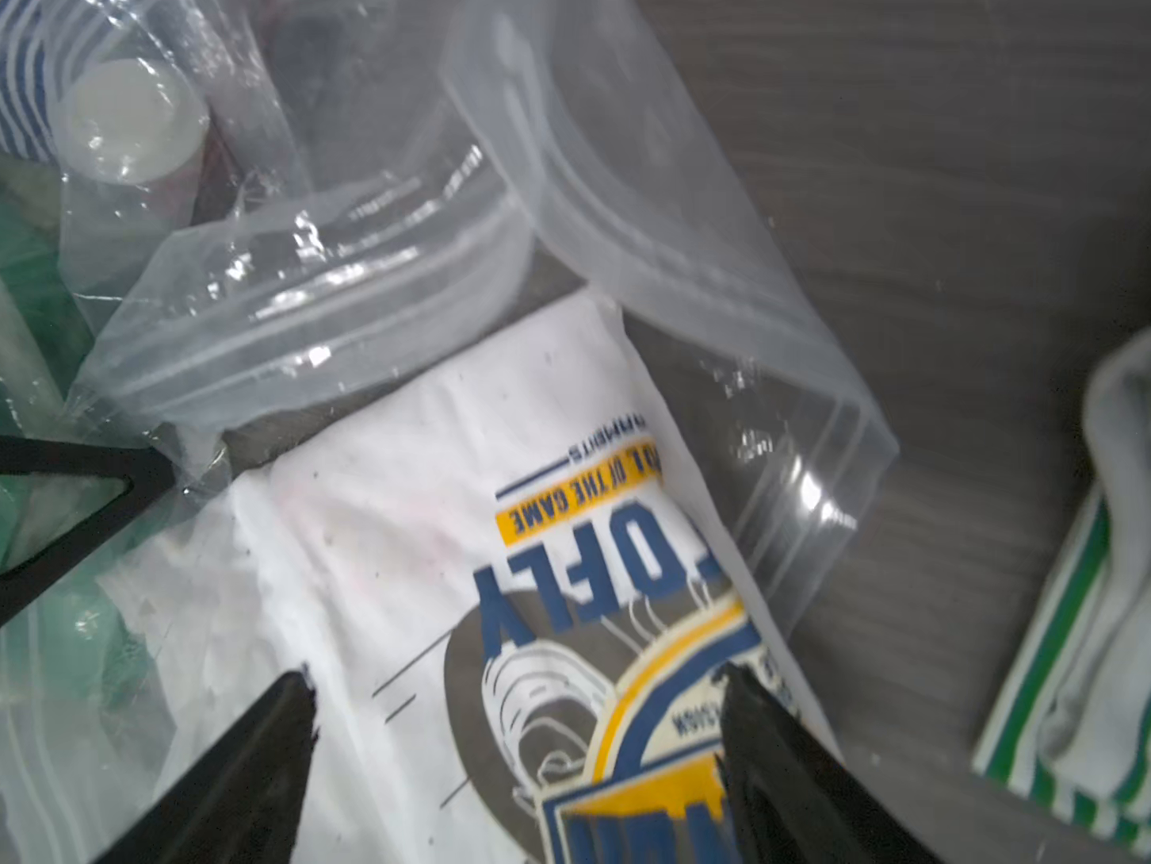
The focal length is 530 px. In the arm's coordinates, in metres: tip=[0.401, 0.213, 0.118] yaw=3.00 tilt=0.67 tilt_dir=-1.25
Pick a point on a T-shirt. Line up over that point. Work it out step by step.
T-shirt: at (467, 554)
Spot straight below the gripper: (620, 597)
Offset right in the picture ≈ -0.054 m
Offset up in the picture ≈ 0.009 m
Picture right, in the arm's axes = (cos(yaw), sin(yaw)) = (cos(3.00), sin(3.00)) = (-0.990, 0.141)
Picture up, in the arm's axes = (-sin(yaw), cos(yaw)) = (-0.141, -0.990)
Move = offset right * picture right + offset up * picture up = -0.054 * (-0.990, 0.141) + 0.009 * (-0.141, -0.990) = (0.052, -0.017) m
Target = tip + move = (0.401, 0.213) + (0.052, -0.017) = (0.453, 0.196) m
Length of the move = sqrt(0.052^2 + (-0.017)^2) = 0.055 m
Lined up already (within 0.02 m)? 0.055 >= 0.02, so no
